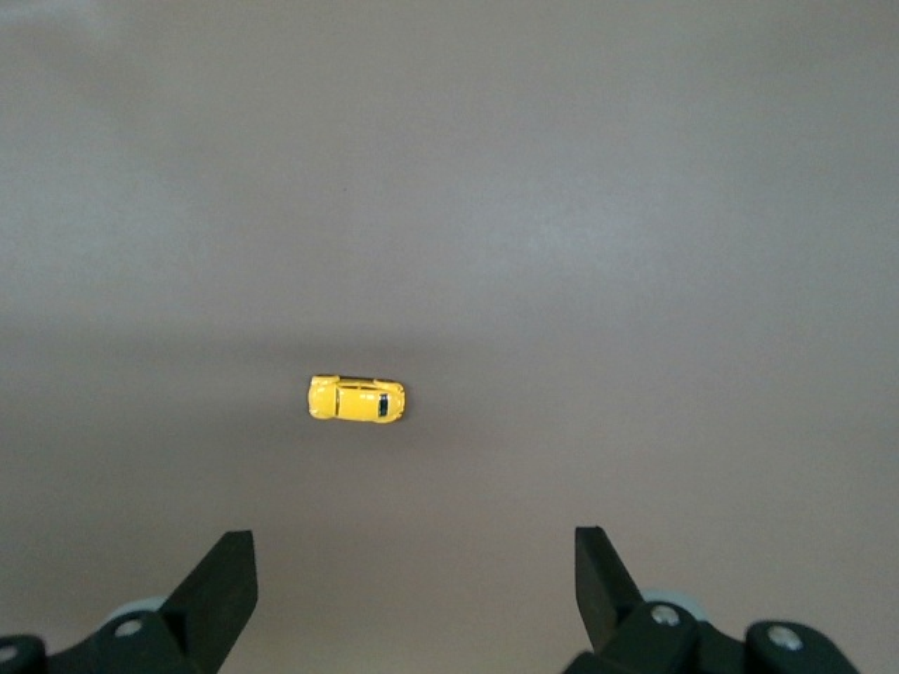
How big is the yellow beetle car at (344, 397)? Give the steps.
Actual span ≈ 10.1 cm
Endpoints: (308, 395), (403, 402)
Span in the image = √((403 - 308)² + (402 - 395)²) = 95 px
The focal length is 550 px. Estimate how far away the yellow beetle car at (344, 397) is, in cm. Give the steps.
Depth = focal length × actual span / span in the image = 550 × 10.1 / 95 = 58.5 cm
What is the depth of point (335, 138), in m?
0.586
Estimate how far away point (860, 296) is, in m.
0.582
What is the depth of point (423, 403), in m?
0.614
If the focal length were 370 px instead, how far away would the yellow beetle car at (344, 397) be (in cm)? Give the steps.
Depth = focal length × actual span / span in the image = 370 × 10.1 / 95 = 39.3 cm
